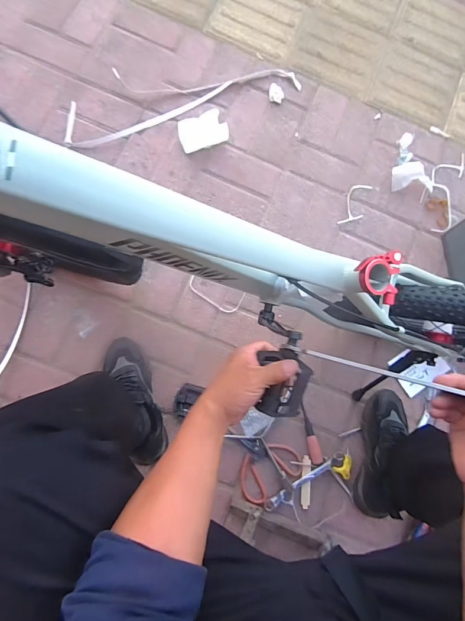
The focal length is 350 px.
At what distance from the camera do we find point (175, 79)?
3.239 feet

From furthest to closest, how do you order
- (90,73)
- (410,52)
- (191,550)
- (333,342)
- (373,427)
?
(410,52), (90,73), (333,342), (373,427), (191,550)

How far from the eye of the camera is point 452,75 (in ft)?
3.437

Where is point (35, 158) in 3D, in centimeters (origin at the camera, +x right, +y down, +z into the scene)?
(-13.6, -10.4, 25.3)

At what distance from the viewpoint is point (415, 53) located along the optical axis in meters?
1.062

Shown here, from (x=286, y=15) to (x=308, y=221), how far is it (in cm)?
63.6

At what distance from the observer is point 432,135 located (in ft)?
3.231

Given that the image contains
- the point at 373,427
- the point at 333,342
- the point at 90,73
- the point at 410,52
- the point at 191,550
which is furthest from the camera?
the point at 410,52

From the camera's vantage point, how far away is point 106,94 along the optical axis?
95.1cm

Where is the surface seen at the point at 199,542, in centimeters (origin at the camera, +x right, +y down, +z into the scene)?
(-3.5, 24.4, 35.0)

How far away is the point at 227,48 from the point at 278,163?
36.7 cm

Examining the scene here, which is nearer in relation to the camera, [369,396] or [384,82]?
[369,396]

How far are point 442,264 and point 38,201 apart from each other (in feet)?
3.150

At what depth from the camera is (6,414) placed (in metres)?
0.388

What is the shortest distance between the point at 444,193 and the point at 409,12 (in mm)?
605

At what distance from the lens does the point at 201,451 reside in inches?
15.42

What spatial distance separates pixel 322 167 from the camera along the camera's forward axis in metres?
0.946

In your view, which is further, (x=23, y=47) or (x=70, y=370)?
(x=23, y=47)

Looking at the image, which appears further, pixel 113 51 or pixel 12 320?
pixel 113 51

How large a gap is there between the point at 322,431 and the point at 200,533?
52.7 centimetres

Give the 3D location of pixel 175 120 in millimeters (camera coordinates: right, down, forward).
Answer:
(-148, -493, 943)

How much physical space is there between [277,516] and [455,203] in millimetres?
946

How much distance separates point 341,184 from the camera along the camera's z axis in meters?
0.942
